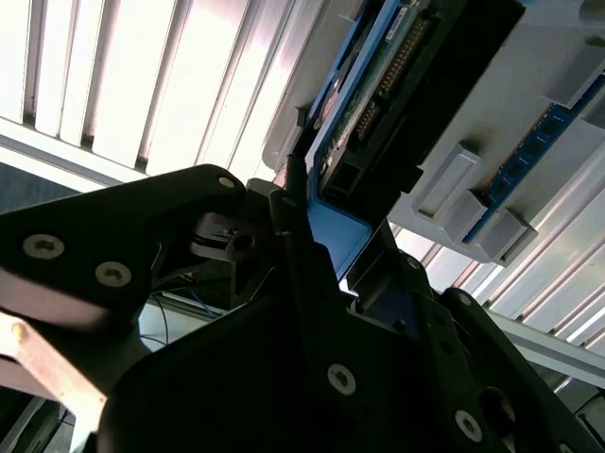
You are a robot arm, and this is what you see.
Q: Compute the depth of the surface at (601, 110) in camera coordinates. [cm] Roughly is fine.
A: 24 centimeters
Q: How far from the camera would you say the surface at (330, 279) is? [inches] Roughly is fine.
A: 3 inches
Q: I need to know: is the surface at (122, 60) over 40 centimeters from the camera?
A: No
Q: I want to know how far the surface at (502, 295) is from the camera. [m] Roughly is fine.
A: 0.33 meters
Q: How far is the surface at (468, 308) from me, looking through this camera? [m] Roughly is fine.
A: 0.11 meters
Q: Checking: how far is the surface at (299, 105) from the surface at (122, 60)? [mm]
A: 117 millimeters
